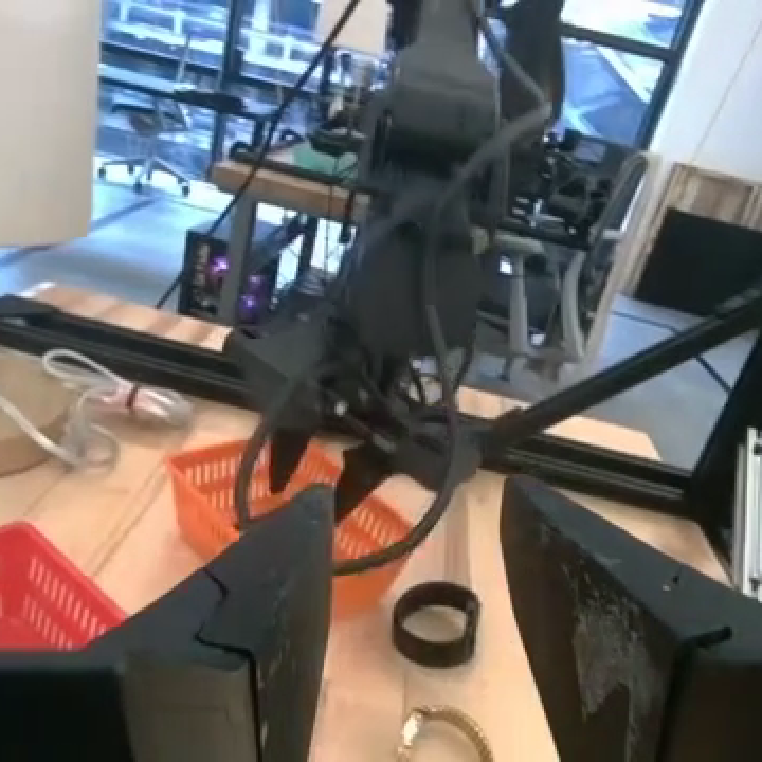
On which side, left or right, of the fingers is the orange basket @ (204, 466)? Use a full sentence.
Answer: To bring the tool in line with the orange basket @ (204, 466), nudge it left.
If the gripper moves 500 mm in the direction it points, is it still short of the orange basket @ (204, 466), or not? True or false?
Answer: False.
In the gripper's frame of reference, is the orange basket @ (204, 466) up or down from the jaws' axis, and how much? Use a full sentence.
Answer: In the gripper's own frame, the vertical correction needed to align with the orange basket @ (204, 466) is 162 mm down.
